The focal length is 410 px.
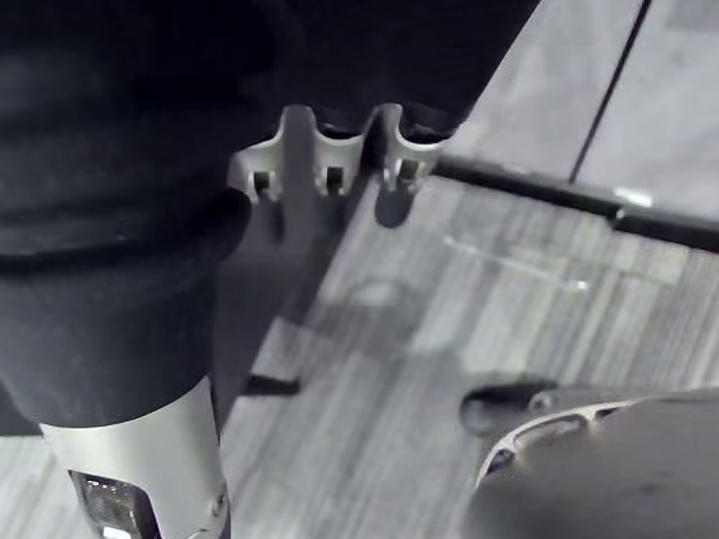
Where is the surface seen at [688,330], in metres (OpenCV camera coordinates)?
(0.401, 0.075, 0.518)

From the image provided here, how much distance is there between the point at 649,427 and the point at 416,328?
44.4 cm

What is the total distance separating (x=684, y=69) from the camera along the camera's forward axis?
34.9 centimetres

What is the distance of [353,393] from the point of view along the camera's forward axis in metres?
0.59

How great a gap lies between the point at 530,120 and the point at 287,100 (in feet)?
1.58

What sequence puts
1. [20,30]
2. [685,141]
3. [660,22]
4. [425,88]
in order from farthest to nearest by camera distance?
[685,141] → [660,22] → [425,88] → [20,30]

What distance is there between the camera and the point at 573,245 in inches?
22.97

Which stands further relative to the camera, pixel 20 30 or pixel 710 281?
pixel 710 281

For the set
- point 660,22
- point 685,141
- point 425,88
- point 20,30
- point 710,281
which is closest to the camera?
point 20,30

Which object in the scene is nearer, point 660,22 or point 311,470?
point 660,22

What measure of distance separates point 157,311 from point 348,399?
1.862 ft

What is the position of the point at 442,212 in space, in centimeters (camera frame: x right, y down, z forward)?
(12.7, -8.8, 64.6)

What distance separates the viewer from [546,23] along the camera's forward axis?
14.32 inches

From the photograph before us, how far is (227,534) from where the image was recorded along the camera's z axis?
89 mm

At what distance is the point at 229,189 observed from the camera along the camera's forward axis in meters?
0.07

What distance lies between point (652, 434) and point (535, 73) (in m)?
0.37

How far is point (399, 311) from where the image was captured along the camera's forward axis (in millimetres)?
617

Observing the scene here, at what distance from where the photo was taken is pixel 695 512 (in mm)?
109

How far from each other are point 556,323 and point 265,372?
1.412 feet

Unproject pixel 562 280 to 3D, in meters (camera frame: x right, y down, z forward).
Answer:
(0.276, 0.015, 0.573)

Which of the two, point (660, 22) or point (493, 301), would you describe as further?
point (493, 301)

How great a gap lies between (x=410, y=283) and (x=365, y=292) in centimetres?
7.0

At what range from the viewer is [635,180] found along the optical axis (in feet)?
1.63
